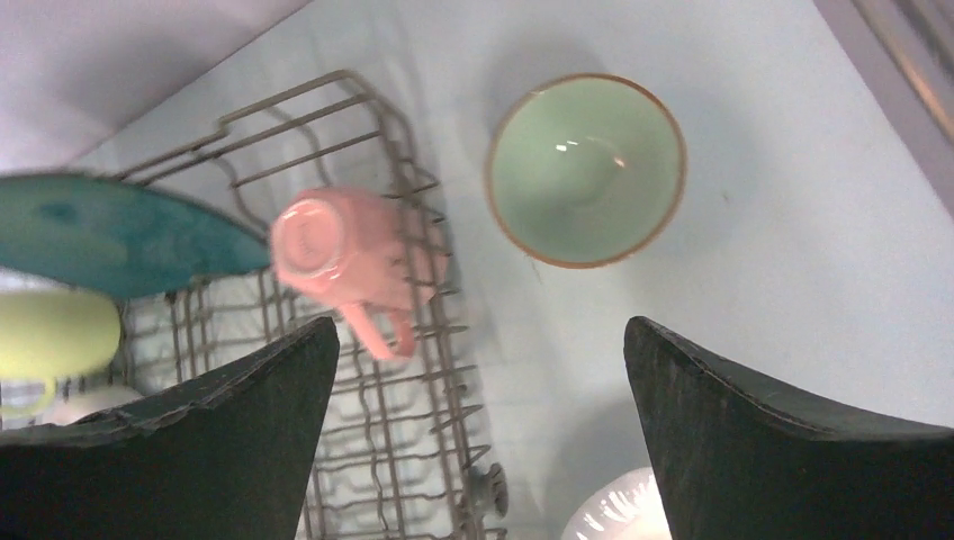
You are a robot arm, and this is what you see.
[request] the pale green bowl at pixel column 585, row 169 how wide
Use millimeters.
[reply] 121 mm
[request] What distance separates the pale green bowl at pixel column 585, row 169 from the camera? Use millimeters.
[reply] 339 mm
